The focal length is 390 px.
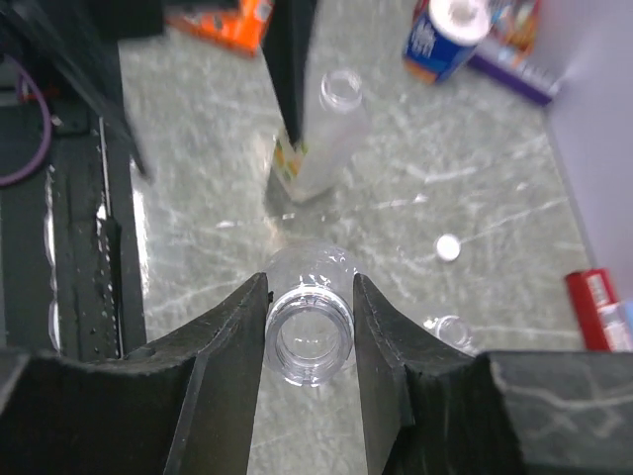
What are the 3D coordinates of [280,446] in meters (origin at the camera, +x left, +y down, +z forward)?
(0.055, 0.266, 0.487)

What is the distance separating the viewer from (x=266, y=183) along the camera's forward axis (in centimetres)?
56.6

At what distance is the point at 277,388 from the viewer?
50.3cm

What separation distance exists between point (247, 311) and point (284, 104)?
6.44 inches

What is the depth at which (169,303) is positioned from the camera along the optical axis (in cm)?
49.9

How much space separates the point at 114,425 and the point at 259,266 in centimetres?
49.3

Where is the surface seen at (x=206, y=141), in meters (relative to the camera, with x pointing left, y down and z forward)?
(0.170, -0.136, 0.561)

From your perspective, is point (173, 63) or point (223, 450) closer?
point (223, 450)

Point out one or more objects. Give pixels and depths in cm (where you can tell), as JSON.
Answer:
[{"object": "yellow-labelled bottle", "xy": [321, 148], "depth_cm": 41.4}, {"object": "clear bottle", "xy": [309, 341]}]

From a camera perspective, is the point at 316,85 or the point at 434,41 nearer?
the point at 316,85

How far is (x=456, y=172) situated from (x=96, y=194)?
1.769ft

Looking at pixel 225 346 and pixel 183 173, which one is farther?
pixel 183 173

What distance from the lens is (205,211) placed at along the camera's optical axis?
53.7 centimetres

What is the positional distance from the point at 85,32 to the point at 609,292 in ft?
2.381

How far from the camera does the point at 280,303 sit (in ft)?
0.511

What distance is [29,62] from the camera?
1.596 feet

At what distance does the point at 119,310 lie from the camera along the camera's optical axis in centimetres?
48.8

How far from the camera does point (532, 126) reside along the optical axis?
703 mm
